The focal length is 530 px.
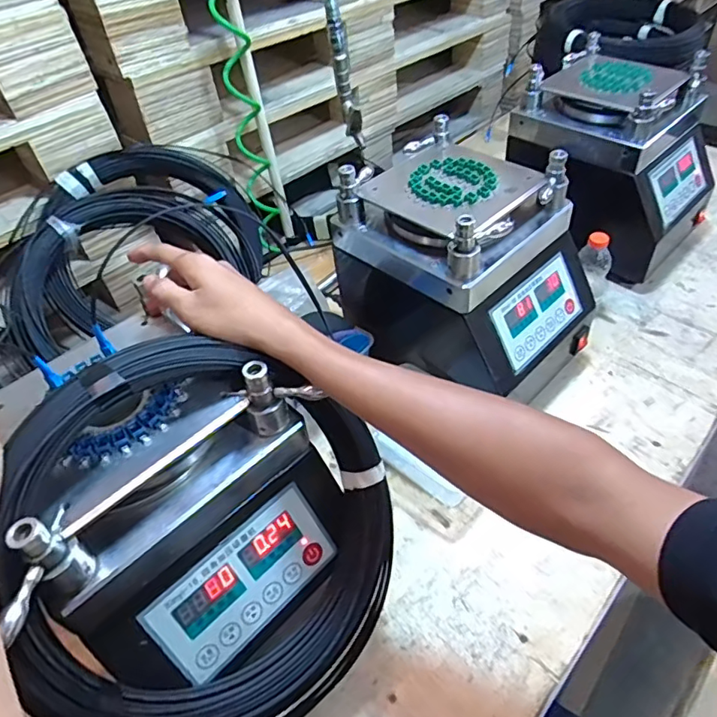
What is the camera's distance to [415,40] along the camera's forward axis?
123.0cm

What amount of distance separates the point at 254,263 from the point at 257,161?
7.59 inches

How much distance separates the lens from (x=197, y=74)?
852 mm

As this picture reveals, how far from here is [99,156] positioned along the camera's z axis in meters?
0.79

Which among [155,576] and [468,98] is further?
[468,98]

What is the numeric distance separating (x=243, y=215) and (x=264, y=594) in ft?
1.96

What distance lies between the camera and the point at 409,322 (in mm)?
709

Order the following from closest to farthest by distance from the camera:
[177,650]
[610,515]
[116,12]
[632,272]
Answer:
[610,515], [177,650], [116,12], [632,272]

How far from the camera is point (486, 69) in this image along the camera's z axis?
1.37 metres

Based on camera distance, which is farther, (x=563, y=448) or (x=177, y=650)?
(x=177, y=650)

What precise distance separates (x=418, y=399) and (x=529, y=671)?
0.33 metres

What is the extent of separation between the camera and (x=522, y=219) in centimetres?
64.8

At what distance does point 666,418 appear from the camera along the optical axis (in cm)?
70.0

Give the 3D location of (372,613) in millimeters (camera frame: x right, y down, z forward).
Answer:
(12, 221, 471)

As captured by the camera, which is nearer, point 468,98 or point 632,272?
point 632,272

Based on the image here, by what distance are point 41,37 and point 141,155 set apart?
0.18 m

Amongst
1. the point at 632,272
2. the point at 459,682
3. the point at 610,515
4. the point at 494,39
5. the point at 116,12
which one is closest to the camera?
the point at 610,515

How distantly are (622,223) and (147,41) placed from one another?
2.548 ft

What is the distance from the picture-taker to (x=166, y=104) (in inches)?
33.17

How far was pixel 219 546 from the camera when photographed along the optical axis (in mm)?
443

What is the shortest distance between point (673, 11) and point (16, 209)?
128.8 centimetres

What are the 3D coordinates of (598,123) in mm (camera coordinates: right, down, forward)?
(363, -356, 781)

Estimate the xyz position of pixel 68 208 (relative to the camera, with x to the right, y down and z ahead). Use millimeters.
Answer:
(-409, -213, 762)
